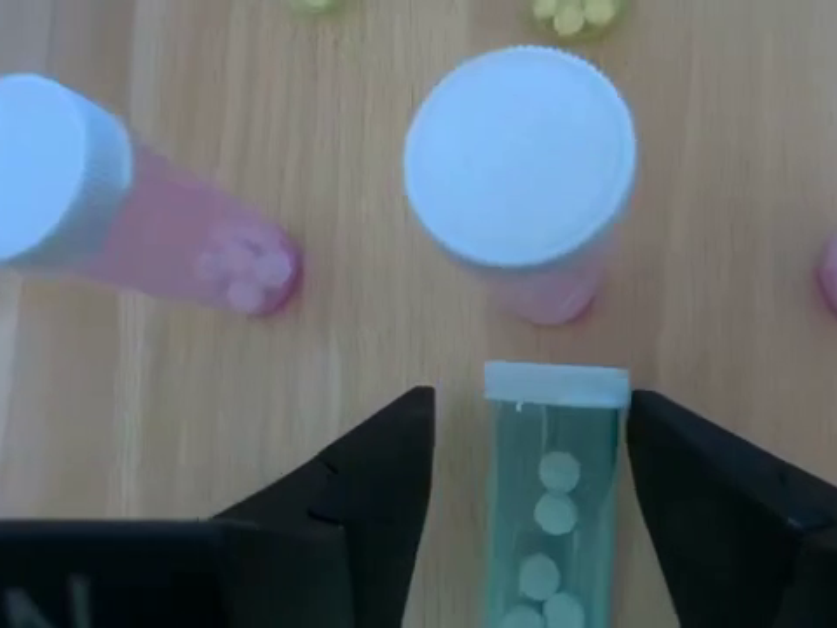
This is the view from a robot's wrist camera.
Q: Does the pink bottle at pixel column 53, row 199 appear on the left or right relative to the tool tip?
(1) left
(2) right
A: (1) left
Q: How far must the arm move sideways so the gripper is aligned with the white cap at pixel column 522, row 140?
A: 0.006m to the left
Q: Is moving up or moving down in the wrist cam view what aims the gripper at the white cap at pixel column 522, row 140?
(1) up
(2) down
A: (1) up
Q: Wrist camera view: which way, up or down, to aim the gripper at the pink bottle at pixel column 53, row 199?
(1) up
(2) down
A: (1) up
